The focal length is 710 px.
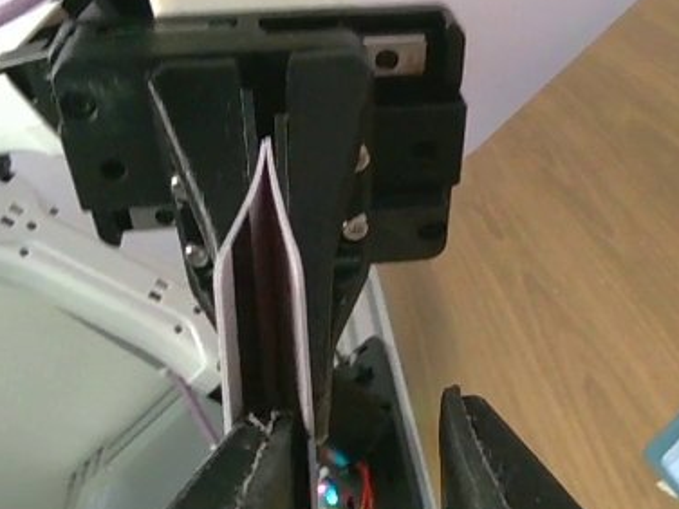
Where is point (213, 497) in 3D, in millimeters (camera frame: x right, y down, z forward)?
(-12, 23, 69)

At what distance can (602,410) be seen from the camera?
42.9 cm

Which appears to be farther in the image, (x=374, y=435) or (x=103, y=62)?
(x=374, y=435)

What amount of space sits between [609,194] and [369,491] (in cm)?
28.7

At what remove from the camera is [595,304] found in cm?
48.2

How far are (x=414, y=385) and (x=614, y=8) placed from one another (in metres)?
0.45

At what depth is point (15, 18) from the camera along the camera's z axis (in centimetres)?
34.6

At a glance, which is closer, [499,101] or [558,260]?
[558,260]

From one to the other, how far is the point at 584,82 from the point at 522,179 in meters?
0.12

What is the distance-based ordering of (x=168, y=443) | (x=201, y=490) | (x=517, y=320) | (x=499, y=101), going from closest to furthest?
1. (x=201, y=490)
2. (x=517, y=320)
3. (x=499, y=101)
4. (x=168, y=443)

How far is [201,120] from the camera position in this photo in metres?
0.14

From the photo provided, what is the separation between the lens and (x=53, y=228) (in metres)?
0.47

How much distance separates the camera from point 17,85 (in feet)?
1.02

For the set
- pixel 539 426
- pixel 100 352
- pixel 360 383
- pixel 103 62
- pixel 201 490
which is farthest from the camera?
pixel 100 352

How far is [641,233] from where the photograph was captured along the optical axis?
485 mm

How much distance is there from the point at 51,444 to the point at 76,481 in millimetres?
71

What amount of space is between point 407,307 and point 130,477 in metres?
0.46

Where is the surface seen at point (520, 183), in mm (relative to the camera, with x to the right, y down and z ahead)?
(165, -65, 632)

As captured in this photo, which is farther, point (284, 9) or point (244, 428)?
point (284, 9)

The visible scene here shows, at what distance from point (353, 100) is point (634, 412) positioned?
336mm

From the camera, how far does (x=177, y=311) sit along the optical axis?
1.600 ft

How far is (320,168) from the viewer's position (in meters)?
0.14

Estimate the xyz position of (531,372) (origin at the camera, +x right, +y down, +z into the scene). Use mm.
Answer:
(133, 81, 491)
